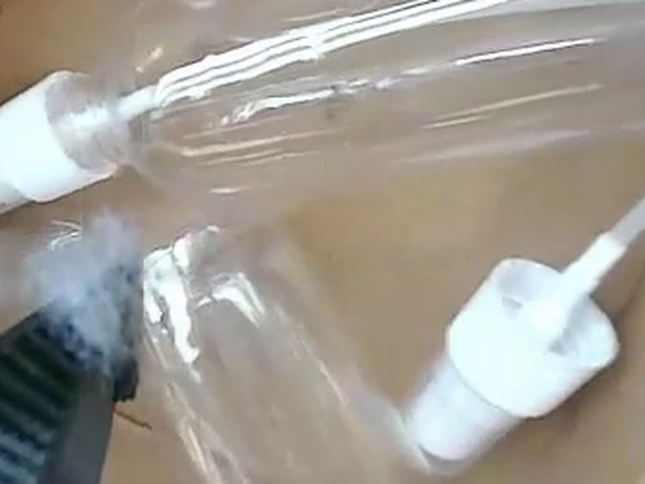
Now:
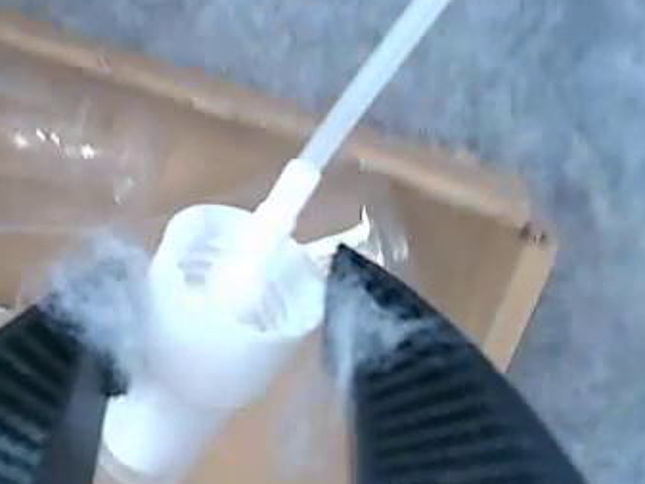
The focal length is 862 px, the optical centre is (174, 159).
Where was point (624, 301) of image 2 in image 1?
out of view
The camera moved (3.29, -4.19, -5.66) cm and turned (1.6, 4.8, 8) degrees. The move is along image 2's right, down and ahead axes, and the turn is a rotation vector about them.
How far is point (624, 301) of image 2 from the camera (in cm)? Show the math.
In image 1: out of view, so can't triangulate
Depth ≈ 20.0 cm
